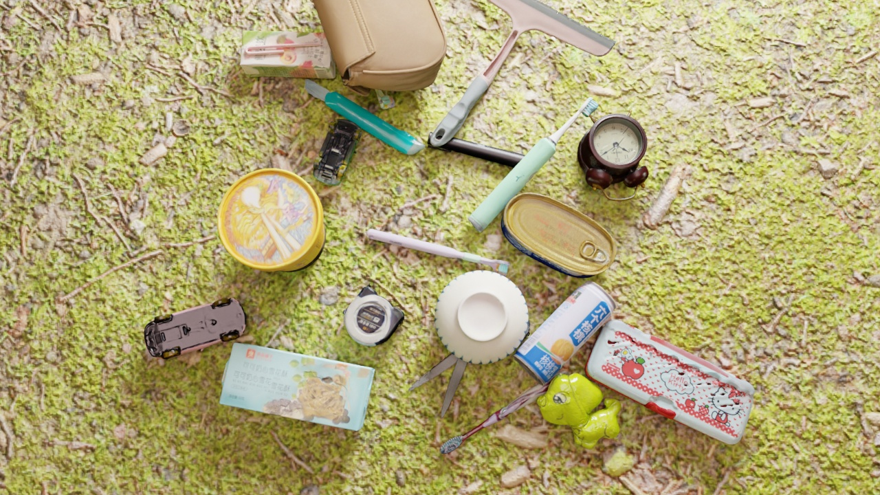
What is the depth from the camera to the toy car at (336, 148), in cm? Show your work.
Opposite edges: (349, 121), (323, 183)
Physical size across the view ~ 8.9 cm
Size in the image = sqrt((349 - 323)**2 + (183 - 121)**2) = 67 px
Focal length ~ 630 px
Depth = focal length * physical size / size in the image = 630 * 8.9 / 67 = 83.7 cm
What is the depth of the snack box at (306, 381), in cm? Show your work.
Opposite edges: (223, 371), (368, 400)
Physical size across the view ~ 17.9 cm
Size in the image = sqrt((368 - 223)**2 + (400 - 371)**2) = 148 px
Depth = focal length * physical size / size in the image = 630 * 17.9 / 148 = 76.2 cm
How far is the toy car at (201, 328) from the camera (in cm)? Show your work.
Opposite edges: (145, 342), (245, 315)
Physical size across the view ~ 13.0 cm
Size in the image = sqrt((245 - 145)**2 + (342 - 315)**2) = 104 px
Depth = focal length * physical size / size in the image = 630 * 13.0 / 104 = 78.8 cm
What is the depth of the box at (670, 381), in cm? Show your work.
Opposite edges: (593, 346), (748, 419)
Physical size across the view ~ 21.0 cm
Size in the image = sqrt((748 - 593)**2 + (419 - 346)**2) = 171 px
Depth = focal length * physical size / size in the image = 630 * 21.0 / 171 = 77.4 cm
